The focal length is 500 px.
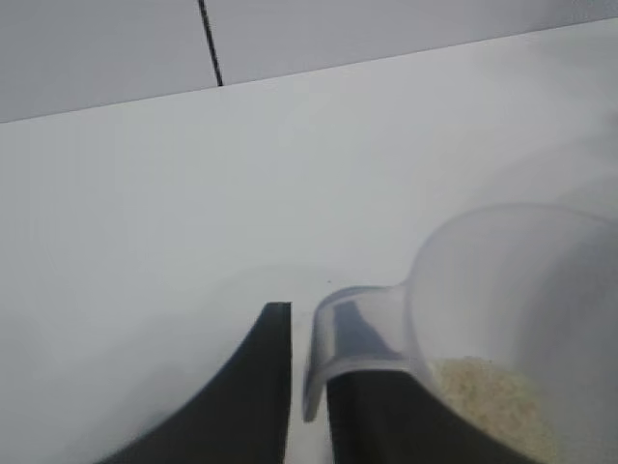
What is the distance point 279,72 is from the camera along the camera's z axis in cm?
35.3

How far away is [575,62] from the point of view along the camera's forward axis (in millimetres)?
329

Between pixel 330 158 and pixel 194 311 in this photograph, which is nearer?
pixel 194 311

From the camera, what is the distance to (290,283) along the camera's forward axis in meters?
0.22

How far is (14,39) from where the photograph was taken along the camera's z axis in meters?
0.30

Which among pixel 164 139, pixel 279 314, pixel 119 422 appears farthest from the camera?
pixel 164 139

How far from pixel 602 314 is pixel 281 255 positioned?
134 mm

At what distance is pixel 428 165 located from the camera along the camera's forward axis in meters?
0.27

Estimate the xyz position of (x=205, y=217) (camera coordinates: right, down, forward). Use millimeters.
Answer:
(-57, -1, 259)

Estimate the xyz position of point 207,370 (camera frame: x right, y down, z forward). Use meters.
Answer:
(-0.042, 0.059, 0.195)

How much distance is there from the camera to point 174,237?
0.25m

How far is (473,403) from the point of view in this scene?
0.17 meters

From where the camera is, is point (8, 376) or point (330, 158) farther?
point (330, 158)

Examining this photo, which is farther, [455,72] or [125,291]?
[455,72]

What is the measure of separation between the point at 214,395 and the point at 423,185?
19.7 centimetres

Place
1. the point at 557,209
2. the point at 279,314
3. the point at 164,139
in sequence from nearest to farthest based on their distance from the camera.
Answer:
the point at 279,314
the point at 557,209
the point at 164,139

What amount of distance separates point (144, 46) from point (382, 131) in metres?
0.16

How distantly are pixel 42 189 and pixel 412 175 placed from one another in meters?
0.21

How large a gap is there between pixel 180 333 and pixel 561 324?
0.15 meters

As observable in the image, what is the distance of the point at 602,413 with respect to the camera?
0.17 m

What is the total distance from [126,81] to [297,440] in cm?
26.4

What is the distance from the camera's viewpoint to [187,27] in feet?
1.04

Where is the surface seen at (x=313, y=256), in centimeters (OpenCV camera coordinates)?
(-0.1, 1.7, 23.1)
